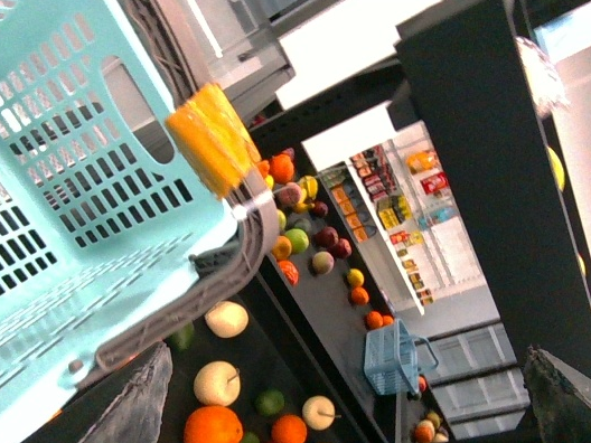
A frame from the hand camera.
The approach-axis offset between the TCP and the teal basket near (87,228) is 34.3 centimeters.
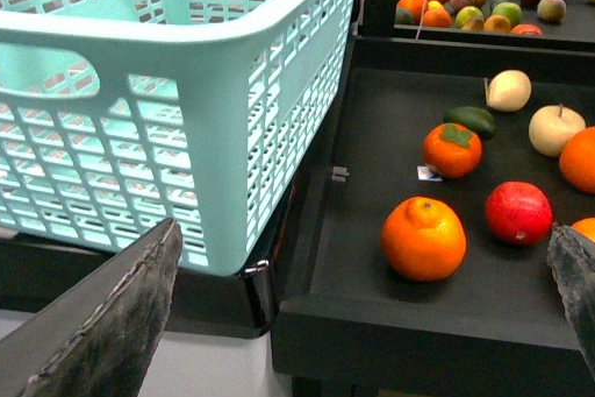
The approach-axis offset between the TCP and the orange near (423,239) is 28.3 centimeters.
